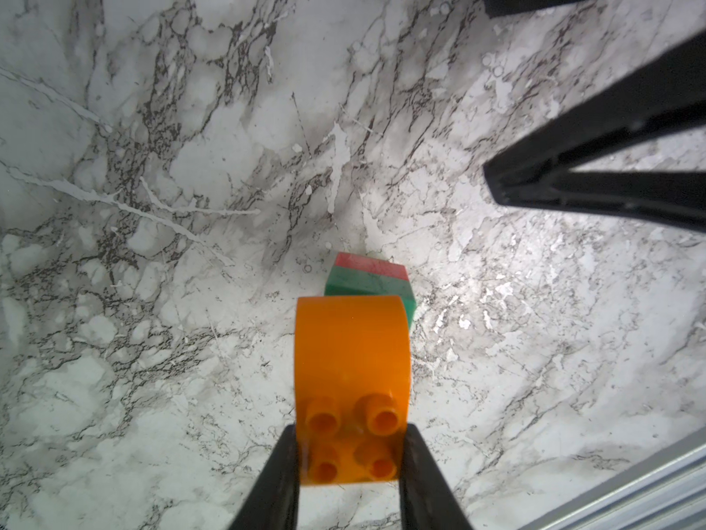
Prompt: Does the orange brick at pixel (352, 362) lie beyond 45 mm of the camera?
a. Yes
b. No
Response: a

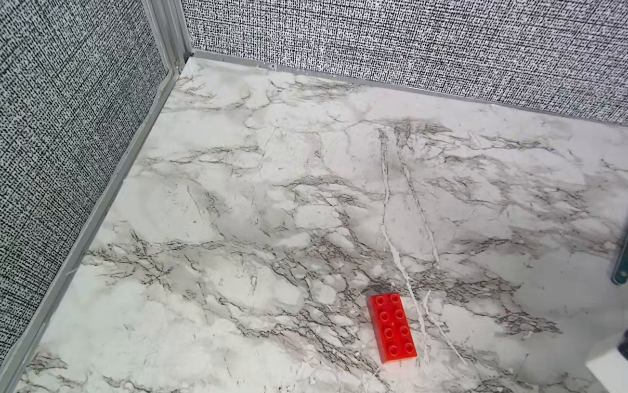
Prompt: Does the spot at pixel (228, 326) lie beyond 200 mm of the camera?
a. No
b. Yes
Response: b

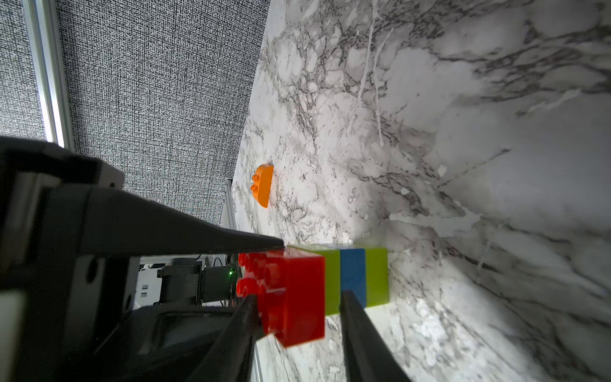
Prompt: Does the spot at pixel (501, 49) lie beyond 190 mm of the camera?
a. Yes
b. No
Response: b

